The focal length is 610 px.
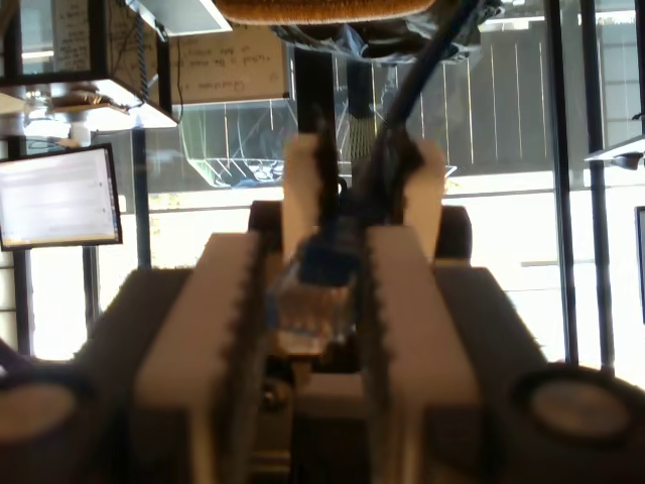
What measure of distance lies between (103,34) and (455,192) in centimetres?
194.1

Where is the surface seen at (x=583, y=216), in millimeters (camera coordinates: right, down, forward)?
(1029, -116, 2421)

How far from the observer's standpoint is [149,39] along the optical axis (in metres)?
1.895

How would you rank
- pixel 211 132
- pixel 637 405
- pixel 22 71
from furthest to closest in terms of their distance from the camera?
pixel 211 132, pixel 22 71, pixel 637 405

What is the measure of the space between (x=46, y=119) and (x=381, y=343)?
1.975m

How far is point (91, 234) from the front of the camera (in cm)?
190.7

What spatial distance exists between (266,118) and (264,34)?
0.649 metres

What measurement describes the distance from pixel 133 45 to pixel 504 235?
1.969m

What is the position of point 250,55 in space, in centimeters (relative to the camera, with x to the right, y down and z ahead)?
(-25.1, -68.3, 221.5)

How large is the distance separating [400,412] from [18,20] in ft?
8.429

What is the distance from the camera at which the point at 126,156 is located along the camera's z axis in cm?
240.4

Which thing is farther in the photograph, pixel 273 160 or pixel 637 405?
pixel 273 160

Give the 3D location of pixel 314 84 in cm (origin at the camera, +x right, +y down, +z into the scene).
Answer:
(-1.9, -58.7, 223.1)

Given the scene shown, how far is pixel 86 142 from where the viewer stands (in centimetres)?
195.6

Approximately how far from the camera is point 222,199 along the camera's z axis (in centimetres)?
307.5

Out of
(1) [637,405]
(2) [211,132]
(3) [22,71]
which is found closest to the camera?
(1) [637,405]

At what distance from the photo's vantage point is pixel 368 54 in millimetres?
1839

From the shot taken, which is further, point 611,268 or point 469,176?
point 469,176

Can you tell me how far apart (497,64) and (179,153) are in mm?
1573

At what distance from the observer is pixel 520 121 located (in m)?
2.972

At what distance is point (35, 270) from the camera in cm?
250.4

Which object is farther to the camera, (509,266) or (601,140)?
(509,266)

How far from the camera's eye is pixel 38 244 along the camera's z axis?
1.964m
